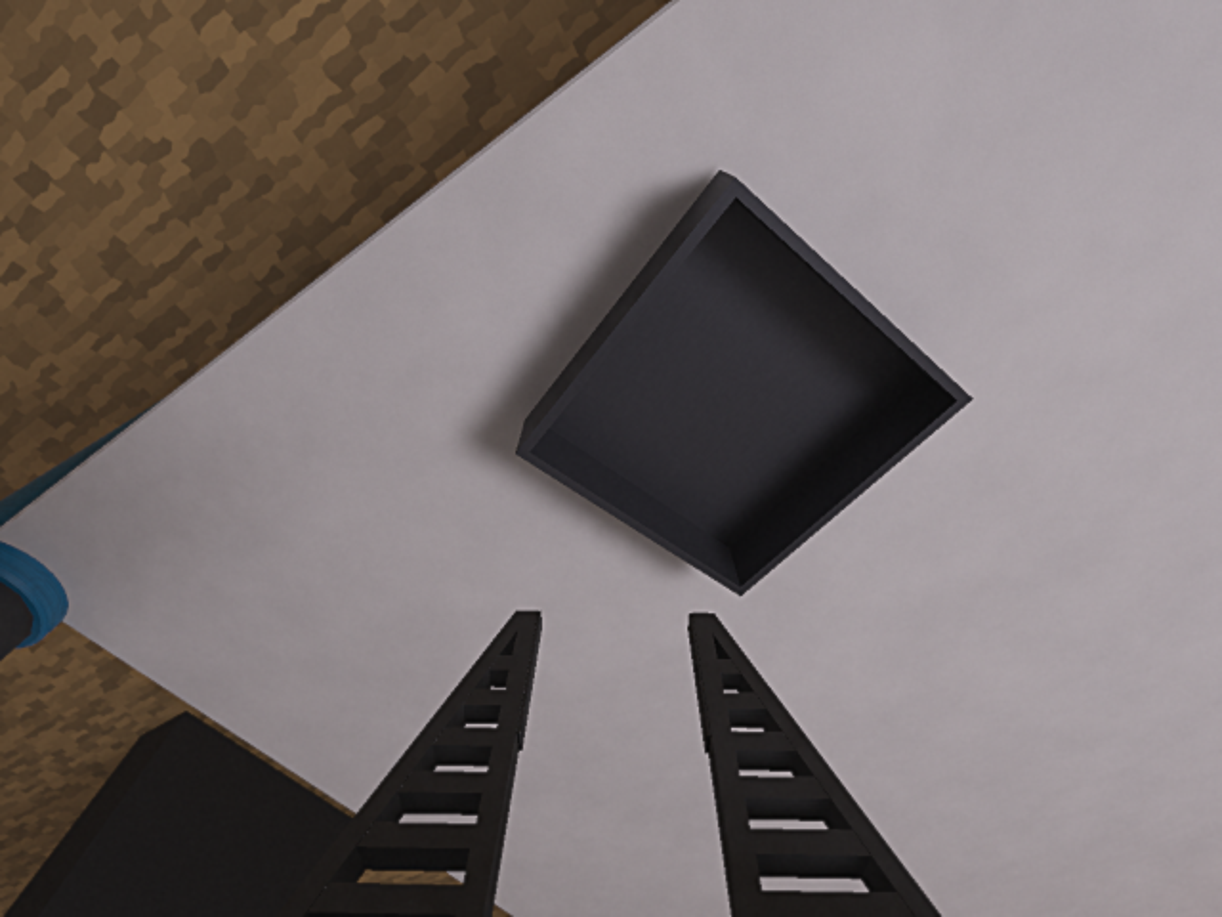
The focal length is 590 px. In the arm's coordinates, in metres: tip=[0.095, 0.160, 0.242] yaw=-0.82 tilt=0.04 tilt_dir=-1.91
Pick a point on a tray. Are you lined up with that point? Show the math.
Tray: pixel (736, 394)
Going straight down, the gripper lands at: (611, 304)
Offset right in the image ≈ 0.072 m
Offset up in the image ≈ -0.052 m
Image right, in the arm's axes = (cos(yaw), sin(yaw)) = (cos(-0.82), sin(-0.82)) = (0.682, -0.731)
Image up, in the arm's axes = (-sin(yaw), cos(yaw)) = (0.731, 0.682)
Move = offset right × image right + offset up × image up = 0.072 × (0.682, -0.731) + (-0.052) × (0.731, 0.682) = (0.011, -0.088) m
Target = tip + move = (0.095, 0.160) + (0.011, -0.088) = (0.106, 0.072) m
Distance to move = √(0.011² + (-0.088)²) = 0.089 m
Lined up (within 0.02 m)? 0.089 ≥ 0.02, so no
